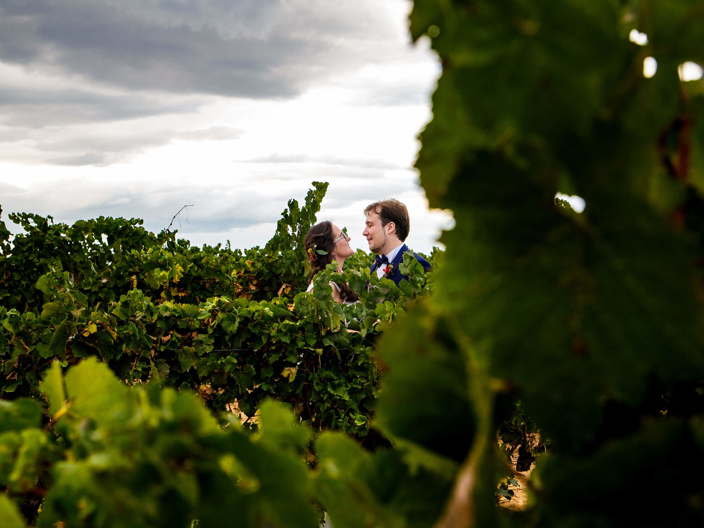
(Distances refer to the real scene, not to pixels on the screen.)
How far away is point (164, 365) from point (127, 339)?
347 mm

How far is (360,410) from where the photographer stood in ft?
15.8

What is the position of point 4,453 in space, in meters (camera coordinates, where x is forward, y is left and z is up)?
(0.68, 0.40, -0.22)

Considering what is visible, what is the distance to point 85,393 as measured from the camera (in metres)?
0.74

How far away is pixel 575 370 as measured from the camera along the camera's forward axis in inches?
19.8

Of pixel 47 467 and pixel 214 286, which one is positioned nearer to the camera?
pixel 47 467

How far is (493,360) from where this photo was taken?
1.66ft

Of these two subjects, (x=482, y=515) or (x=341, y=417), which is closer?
(x=482, y=515)

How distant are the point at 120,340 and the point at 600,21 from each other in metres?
4.67

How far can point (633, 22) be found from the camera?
0.53m

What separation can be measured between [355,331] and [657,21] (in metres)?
4.33

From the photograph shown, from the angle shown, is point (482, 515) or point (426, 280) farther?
point (426, 280)

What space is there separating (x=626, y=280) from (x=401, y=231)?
8.17m

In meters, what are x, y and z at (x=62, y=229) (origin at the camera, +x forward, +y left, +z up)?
(10.09, 4.96, 0.58)

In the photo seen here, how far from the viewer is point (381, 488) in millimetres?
671

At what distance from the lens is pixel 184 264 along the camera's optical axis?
8759mm

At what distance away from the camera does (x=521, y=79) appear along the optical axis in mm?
519

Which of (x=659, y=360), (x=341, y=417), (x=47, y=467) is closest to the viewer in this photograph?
(x=659, y=360)

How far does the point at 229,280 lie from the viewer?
8.84 metres

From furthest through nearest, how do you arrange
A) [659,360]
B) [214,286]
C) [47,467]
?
[214,286]
[47,467]
[659,360]

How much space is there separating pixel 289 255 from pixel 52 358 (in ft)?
15.8

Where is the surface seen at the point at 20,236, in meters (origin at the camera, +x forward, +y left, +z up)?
(10.04, 5.65, 0.47)

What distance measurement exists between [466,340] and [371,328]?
4119 mm
